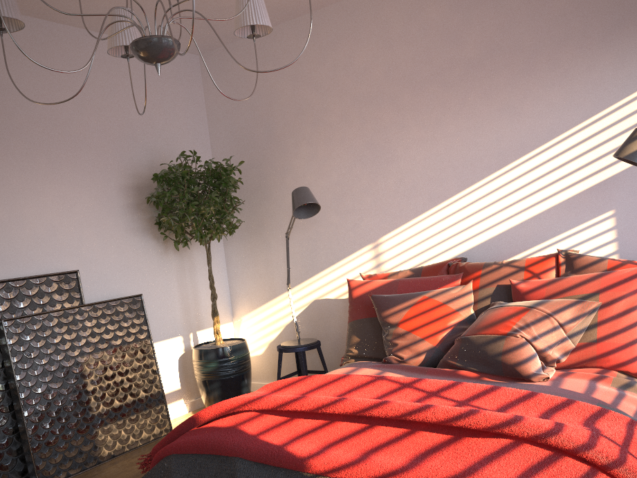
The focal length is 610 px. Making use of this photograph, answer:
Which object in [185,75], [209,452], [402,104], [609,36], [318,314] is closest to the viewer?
[209,452]

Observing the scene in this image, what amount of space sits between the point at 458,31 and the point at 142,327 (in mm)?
2902

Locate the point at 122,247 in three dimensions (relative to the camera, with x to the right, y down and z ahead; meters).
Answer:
(-1.43, 0.07, 4.45)

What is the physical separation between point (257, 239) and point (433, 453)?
10.8ft

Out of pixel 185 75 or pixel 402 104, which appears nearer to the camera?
pixel 402 104

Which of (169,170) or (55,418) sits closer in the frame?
(55,418)

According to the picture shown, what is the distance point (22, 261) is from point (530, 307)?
3.02 metres

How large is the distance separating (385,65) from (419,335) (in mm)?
1983

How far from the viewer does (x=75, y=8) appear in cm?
402

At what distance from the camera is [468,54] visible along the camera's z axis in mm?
3983

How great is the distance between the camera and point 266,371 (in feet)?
16.9

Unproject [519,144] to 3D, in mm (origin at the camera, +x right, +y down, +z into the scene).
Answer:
(1235, -581, 3839)

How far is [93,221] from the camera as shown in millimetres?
4280

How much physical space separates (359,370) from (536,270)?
47.4 inches

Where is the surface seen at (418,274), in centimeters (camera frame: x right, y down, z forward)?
(65, 23, 398)

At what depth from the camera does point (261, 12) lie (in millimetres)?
2515

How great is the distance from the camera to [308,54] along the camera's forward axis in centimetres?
467

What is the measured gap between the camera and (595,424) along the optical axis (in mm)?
2044

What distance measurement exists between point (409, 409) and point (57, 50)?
3.48 m

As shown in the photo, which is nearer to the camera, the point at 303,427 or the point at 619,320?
the point at 303,427

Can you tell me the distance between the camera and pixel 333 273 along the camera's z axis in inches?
184

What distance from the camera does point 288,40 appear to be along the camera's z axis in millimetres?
4763

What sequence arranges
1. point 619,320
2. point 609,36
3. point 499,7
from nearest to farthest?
1. point 619,320
2. point 609,36
3. point 499,7
